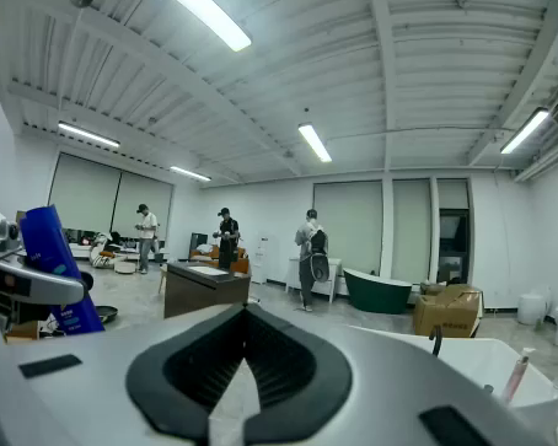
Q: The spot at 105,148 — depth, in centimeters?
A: Around 322 cm.
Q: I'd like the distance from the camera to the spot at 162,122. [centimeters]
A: Roughly 247 cm.
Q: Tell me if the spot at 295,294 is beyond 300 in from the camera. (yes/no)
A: no
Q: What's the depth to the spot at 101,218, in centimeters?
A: Somewhere near 366 cm.
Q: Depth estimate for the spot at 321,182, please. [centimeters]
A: Close to 436 cm.
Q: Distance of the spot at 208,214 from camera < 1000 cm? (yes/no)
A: yes
